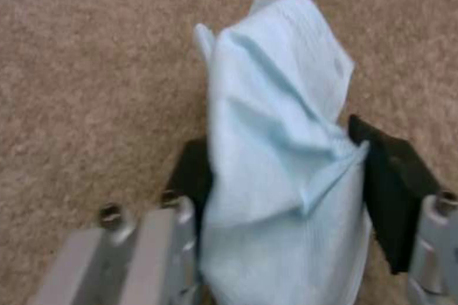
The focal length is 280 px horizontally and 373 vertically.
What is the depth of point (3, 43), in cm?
16.1
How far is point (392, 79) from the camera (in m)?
0.164
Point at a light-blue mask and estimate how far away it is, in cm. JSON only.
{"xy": [283, 163], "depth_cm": 11.2}
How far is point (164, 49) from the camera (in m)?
0.166
